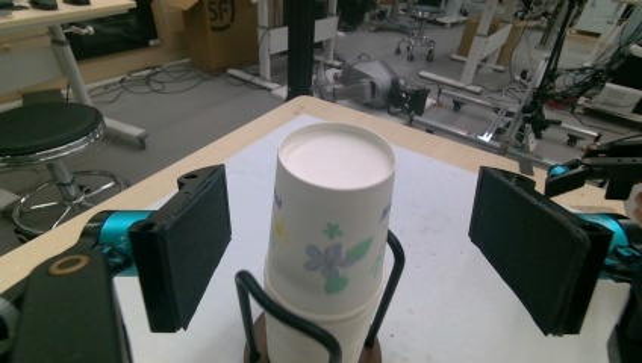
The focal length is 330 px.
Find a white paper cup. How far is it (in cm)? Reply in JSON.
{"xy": [335, 164], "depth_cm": 15.5}
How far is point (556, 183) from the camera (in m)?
0.31
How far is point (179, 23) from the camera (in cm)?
243.9
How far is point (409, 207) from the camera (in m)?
0.42
